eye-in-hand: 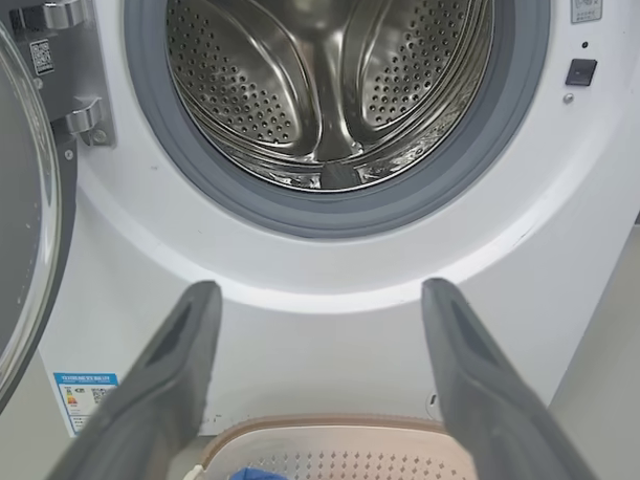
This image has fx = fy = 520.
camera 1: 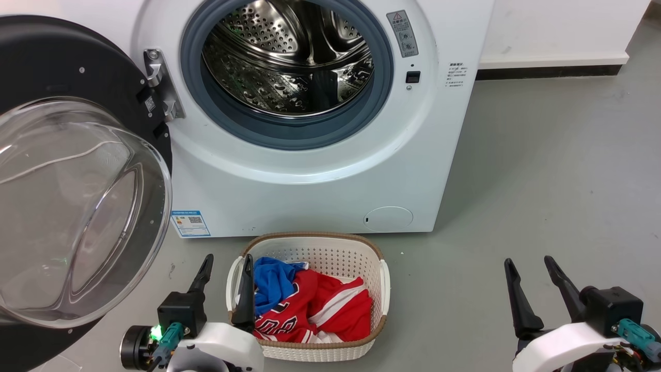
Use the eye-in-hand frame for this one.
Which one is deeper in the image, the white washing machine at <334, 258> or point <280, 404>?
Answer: point <280, 404>
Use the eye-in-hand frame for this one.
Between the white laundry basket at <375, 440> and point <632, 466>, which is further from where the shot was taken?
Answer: point <632, 466>
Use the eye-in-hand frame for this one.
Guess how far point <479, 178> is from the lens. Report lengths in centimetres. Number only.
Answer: 49.0
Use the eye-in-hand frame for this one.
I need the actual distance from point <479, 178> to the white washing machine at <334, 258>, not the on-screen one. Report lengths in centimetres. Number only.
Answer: 16.0
